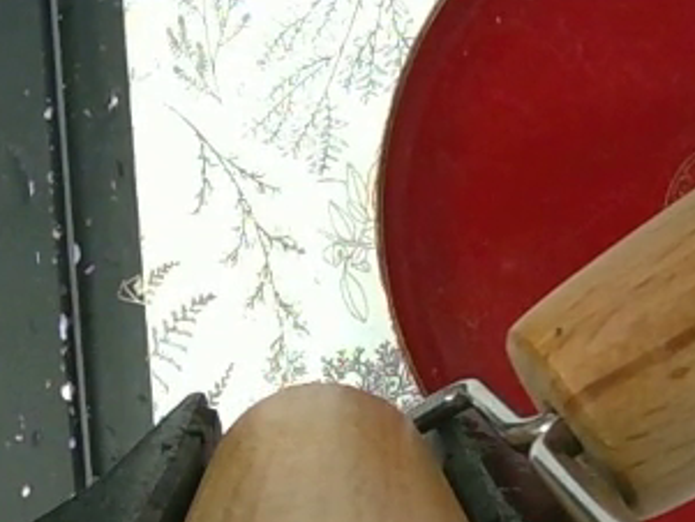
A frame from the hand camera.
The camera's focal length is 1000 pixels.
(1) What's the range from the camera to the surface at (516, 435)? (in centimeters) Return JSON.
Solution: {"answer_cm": 12.1}
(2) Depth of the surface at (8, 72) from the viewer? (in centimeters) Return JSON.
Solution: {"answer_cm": 41.0}
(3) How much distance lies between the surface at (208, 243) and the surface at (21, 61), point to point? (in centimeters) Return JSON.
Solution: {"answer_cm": 10.8}
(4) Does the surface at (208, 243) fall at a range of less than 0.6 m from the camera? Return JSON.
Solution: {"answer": true}
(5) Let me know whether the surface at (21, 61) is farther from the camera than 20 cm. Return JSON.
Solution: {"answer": true}
